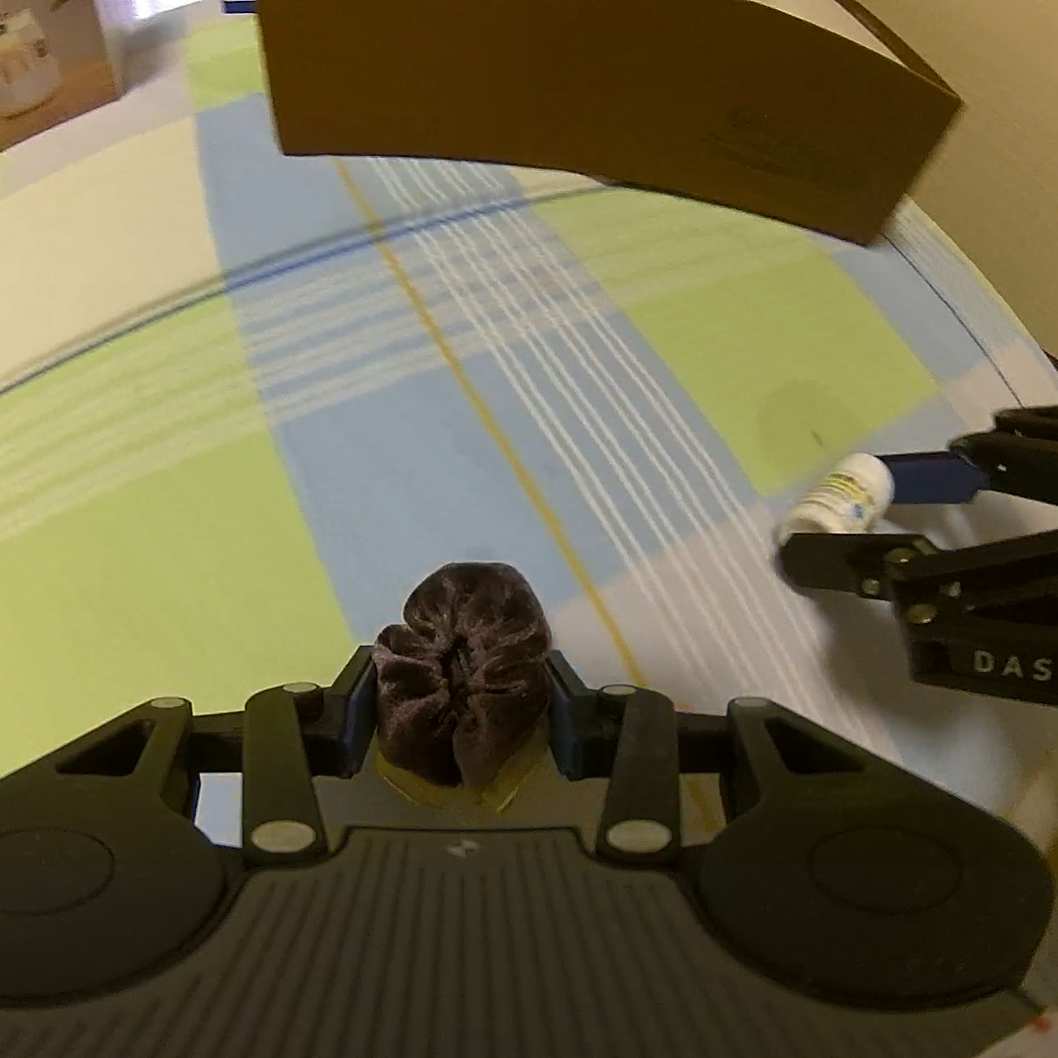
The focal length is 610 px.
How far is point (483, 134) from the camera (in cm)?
25.2
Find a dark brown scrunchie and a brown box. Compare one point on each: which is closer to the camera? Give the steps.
Dark brown scrunchie: at (462, 677), depth ≈ 13.2 cm
Brown box: at (743, 104), depth ≈ 21.1 cm
Compare the depths: 13.2 < 21.1
Closer to the camera: dark brown scrunchie
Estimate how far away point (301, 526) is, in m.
0.189
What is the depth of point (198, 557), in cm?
18.3
